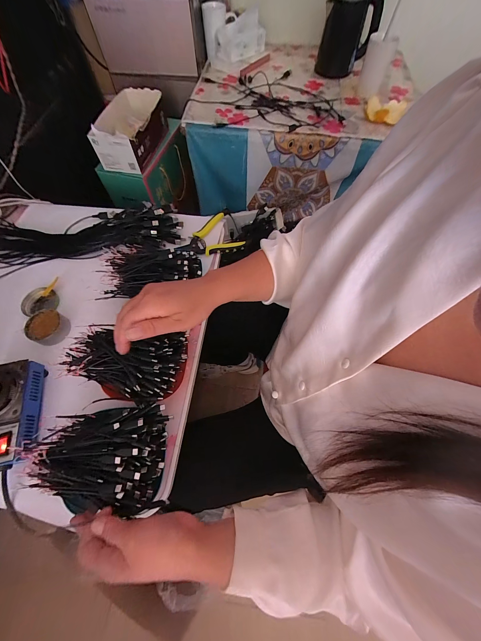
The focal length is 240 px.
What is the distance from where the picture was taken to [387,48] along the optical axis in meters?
0.71

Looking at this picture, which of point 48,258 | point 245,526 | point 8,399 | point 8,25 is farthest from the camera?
point 8,25

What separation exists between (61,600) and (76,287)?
1298mm

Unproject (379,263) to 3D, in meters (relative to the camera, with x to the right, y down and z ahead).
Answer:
(0.126, -0.050, 0.219)

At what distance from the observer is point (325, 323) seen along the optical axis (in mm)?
265

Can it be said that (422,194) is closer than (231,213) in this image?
Yes

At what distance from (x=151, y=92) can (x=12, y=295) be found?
732 mm

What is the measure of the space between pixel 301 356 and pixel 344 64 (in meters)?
1.11

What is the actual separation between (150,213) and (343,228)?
442mm

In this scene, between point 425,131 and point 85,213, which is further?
point 85,213

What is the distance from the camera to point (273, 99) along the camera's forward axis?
2.538 ft

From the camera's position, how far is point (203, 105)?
77.1cm

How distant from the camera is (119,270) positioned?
447mm

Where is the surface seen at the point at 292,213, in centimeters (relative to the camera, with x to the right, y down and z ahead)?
(19.7, -40.1, 92.7)

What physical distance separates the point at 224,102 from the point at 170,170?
0.26m

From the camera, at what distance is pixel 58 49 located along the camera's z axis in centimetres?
78.6

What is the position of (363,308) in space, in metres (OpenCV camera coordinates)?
(0.118, -0.011, 0.231)

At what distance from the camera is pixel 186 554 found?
22.5 centimetres

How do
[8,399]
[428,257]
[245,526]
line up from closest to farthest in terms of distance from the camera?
1. [428,257]
2. [245,526]
3. [8,399]

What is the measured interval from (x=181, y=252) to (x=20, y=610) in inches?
54.34

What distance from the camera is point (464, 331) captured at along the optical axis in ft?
0.54

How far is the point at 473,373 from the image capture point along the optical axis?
6.22 inches

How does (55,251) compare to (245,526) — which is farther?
(55,251)
